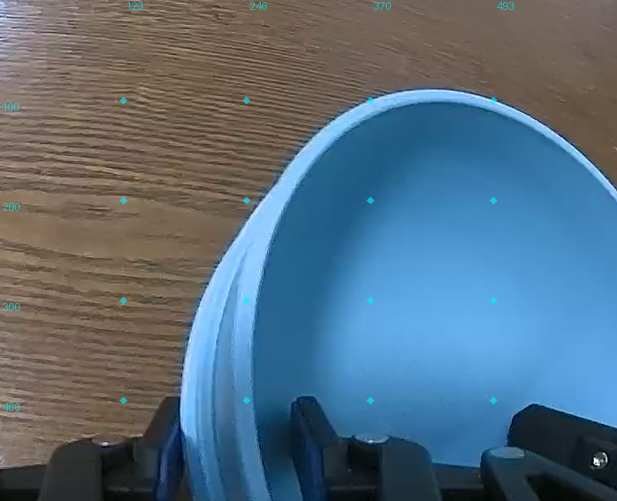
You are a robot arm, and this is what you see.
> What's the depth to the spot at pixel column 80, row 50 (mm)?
245
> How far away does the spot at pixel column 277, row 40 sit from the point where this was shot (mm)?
280
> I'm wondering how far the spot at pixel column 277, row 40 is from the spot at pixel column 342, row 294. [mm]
149
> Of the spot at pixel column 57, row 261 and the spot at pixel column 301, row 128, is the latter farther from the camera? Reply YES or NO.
YES
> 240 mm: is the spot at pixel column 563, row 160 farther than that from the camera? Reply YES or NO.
NO
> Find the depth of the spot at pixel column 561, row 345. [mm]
198
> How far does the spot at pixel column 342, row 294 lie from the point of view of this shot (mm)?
184
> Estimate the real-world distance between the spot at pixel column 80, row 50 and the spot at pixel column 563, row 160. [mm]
198
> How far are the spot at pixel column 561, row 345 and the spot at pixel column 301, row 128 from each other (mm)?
140
